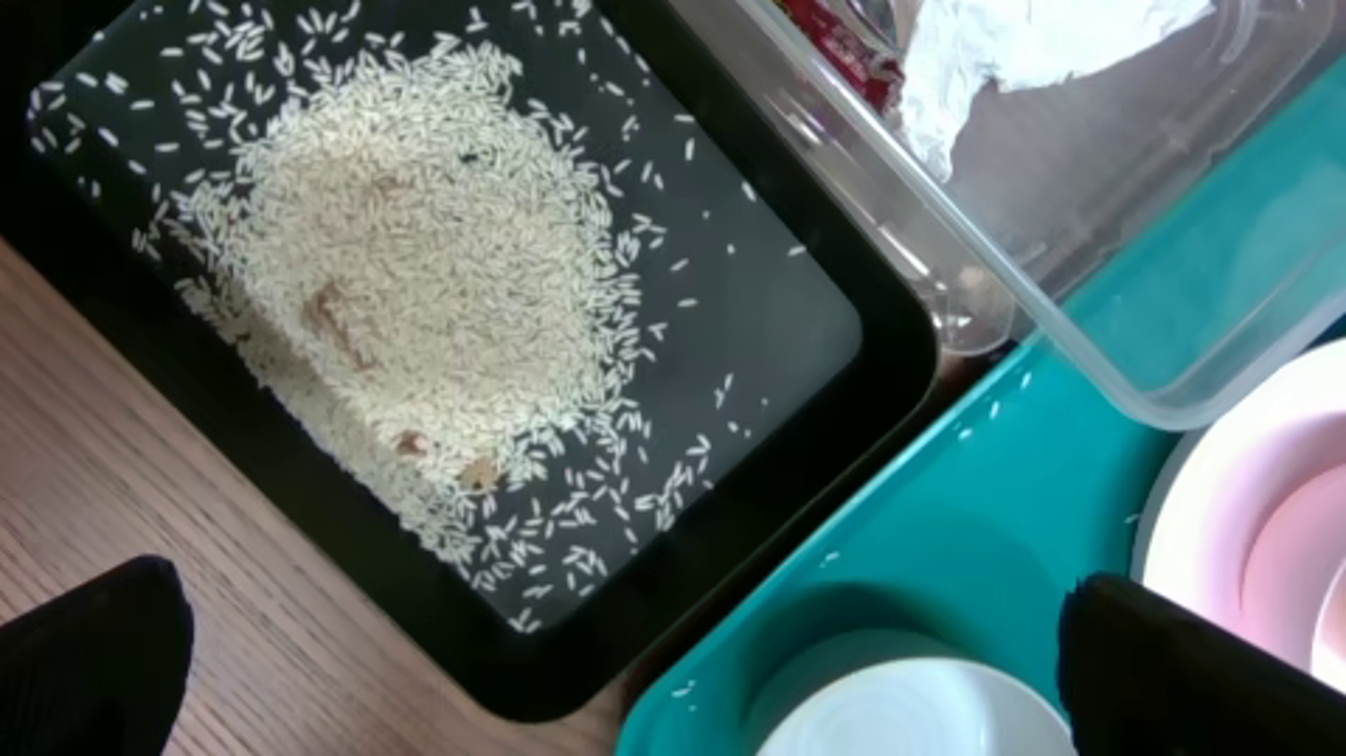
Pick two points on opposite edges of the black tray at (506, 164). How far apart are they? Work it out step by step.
Real size ≈ 20.4 cm
Edge pixels: (205, 432), (674, 16)
Size in pixels = √((674 − 205)² + (432 − 16)²) = 627 px
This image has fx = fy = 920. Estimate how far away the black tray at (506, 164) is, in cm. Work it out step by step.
Depth = focal length × real size / size in pixels = 920 × 20.4 / 627 = 29.9 cm
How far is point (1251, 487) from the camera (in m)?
0.331
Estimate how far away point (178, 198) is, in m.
0.298
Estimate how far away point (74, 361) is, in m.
0.304
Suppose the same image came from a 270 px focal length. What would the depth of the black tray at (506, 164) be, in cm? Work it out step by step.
Depth = focal length × real size / size in pixels = 270 × 20.4 / 627 = 8.8 cm
